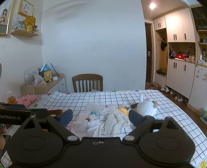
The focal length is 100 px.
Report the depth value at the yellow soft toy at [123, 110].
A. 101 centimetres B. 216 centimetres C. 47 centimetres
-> C.
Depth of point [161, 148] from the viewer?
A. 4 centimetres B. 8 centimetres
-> A.
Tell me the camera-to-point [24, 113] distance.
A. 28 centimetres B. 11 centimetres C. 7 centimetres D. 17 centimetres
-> B.
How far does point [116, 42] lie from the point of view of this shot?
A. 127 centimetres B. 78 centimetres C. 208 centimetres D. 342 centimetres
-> A.
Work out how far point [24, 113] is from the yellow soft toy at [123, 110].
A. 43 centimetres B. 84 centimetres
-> A.
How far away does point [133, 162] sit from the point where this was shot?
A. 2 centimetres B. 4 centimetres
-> B.
